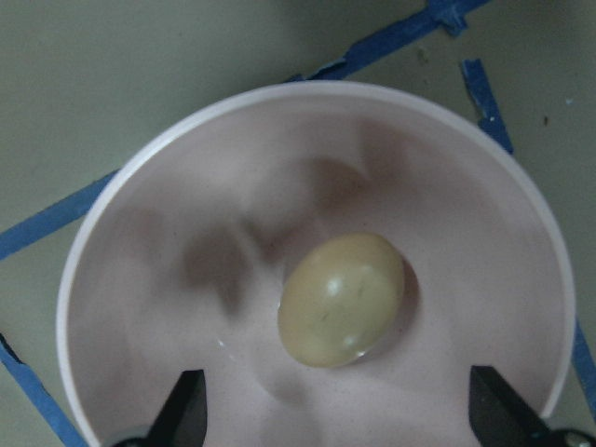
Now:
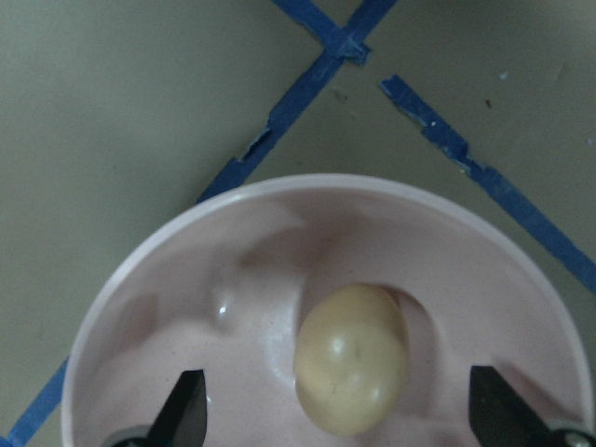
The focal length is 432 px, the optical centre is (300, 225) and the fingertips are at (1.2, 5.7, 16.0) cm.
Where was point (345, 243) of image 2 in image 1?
[371, 195]
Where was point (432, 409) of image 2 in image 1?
[388, 372]
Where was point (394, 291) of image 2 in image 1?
[400, 254]
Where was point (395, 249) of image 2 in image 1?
[418, 215]
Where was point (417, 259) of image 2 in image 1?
[436, 231]
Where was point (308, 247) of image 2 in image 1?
[336, 187]
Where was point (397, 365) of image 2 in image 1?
[386, 316]
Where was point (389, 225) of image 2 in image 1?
[422, 185]
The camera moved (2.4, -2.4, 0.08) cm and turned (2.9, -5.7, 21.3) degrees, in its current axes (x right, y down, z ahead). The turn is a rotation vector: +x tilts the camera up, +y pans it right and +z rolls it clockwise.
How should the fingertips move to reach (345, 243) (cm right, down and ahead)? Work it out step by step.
Same point in image 1: (371, 195)
Lens distortion: small
Corrected for the turn = (371, 195) rotated by (-2.9, 5.7, -21.3) degrees = (403, 184)
Shift in y = 184 − 243 = -59 px
Pixels from centre = 184 − 225 = -41 px
Depth = (focal length × move down − pixels from centre × move ahead) ÷ shift = (432 × (-2.4) − (-41) × 0.08) ÷ (-59) = (-1036.8 − (-3.28)) ÷ (-59) = -1033.52 ÷ (-59) = 17.5 cm
Right of the camera = (x − centre x) × depth ÷ focal length = (345 − 300) × 17.5 ÷ 432 = 1.8 cm
Down from the camera = (y − centre y) × depth ÷ focal length = (243 − 225) × 17.5 ÷ 432 = 0.7 cm
Offset = (right, down, depth) − fingertips = (1.8, 0.7, 17.5) − (1.2, 5.7, 16.0) = (0.6, -5.0, 1.5) cm
If I closed now, would that point be between the fingertips? no
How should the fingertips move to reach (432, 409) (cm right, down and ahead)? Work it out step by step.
Same point in image 1: (388, 372)
Lens distortion: small
Corrected for the turn = (388, 372) rotated by (-2.9, 5.7, -21.3) degrees = (489, 349)
Shift in y = 349 − 409 = -60 px
Pixels from centre = 349 − 225 = 124 px
Depth = (focal length × move down − pixels from centre × move ahead) ÷ shift = (432 × (-2.4) − 124 × 0.08) ÷ (-60) = (-1036.8 − 9.92) ÷ (-60) = -1046.72 ÷ (-60) = 17.4 cm
Right of the camera = (x − centre x) × depth ÷ focal length = (432 − 300) × 17.4 ÷ 432 = 5.3 cm
Down from the camera = (y − centre y) × depth ÷ focal length = (409 − 225) × 17.4 ÷ 432 = 7.4 cm
Offset = (right, down, depth) − fingertips = (5.3, 7.4, 17.4) − (1.2, 5.7, 16.0) = (4.1, 1.7, 1.4) cm
If I closed now, would that point be between the fingertips? no
